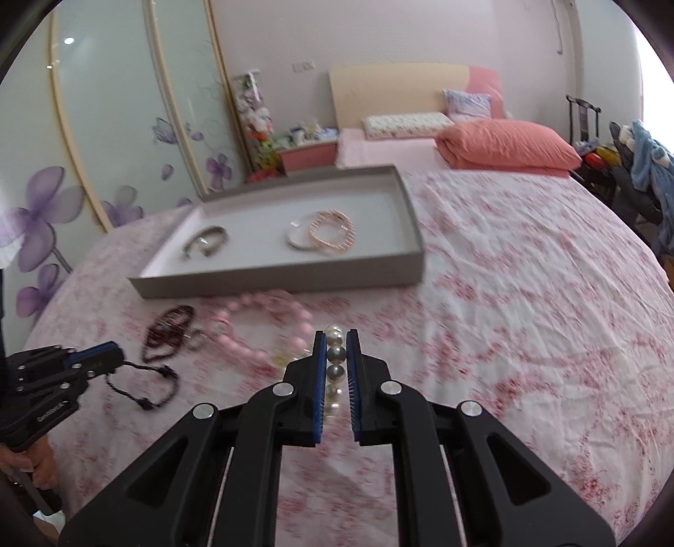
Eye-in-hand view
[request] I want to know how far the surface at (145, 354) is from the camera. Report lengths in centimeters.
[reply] 19.3 cm
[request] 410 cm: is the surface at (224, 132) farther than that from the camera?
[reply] no
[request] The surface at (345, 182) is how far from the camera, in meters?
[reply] 0.356 m
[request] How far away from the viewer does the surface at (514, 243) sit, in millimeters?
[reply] 226 mm
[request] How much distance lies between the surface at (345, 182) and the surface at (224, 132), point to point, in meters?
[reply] 1.947 m
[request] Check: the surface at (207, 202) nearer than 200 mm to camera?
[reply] no
